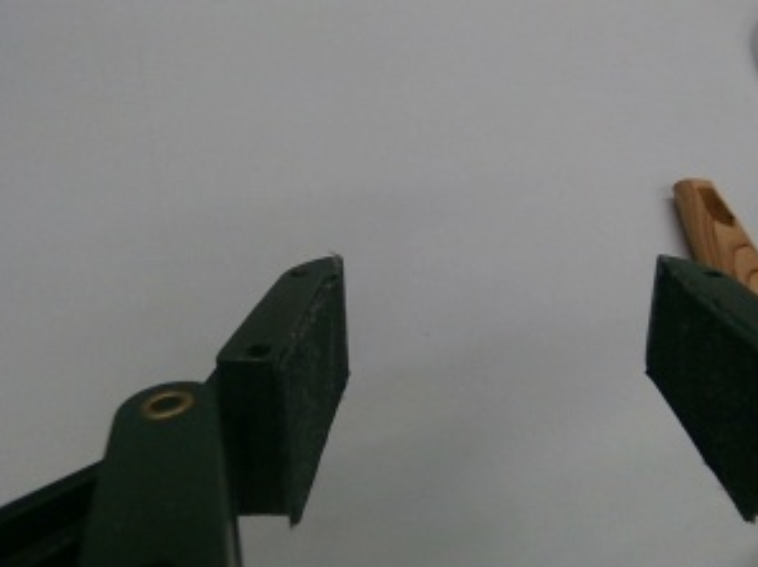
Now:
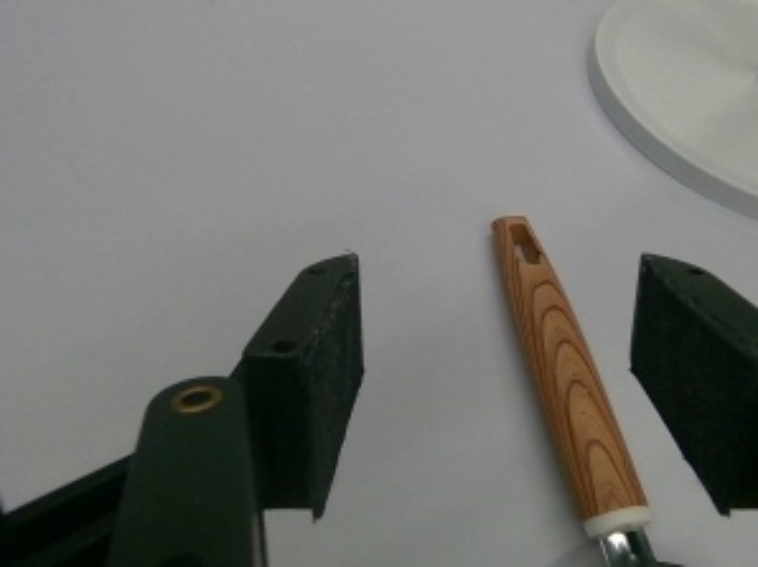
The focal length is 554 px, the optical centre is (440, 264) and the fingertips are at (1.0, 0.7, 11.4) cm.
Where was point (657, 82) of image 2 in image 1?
out of view
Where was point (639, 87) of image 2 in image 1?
out of view
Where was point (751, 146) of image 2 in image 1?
out of view
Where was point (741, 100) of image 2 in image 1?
out of view
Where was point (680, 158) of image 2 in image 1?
out of view
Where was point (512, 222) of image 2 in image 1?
[699, 185]
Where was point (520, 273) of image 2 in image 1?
[716, 234]
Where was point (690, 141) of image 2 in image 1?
out of view
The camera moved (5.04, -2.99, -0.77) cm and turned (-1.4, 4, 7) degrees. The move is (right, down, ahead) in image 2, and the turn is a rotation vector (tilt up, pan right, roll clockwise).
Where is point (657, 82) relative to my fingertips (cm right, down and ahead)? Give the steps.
Same point in image 1: out of view, so can't triangulate
Depth ≈ 30.2 cm
Right of the camera = (x - centre x) · depth / focal length = (657 - 440) · 30.2 / 554 = 11.8 cm
Down from the camera = (y - centre y) · depth / focal length = (82 - 264) · 30.2 / 554 = -9.9 cm
From the fingertips = (right, down, depth) - fingertips = (11.8, -9.9, 30.2) - (1.0, 0.7, 11.4) = (10.8, -10.6, 18.8) cm
Between the fingers? no
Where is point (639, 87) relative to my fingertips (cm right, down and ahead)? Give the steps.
Same point in image 1: out of view, so can't triangulate
Depth ≈ 29.6 cm
Right of the camera = (x - centre x) · depth / focal length = (639 - 440) · 29.6 / 554 = 10.6 cm
Down from the camera = (y - centre y) · depth / focal length = (87 - 264) · 29.6 / 554 = -9.5 cm
From the fingertips = (right, down, depth) - fingertips = (10.6, -9.5, 29.6) - (1.0, 0.7, 11.4) = (9.6, -10.2, 18.2) cm
Between the fingers? no
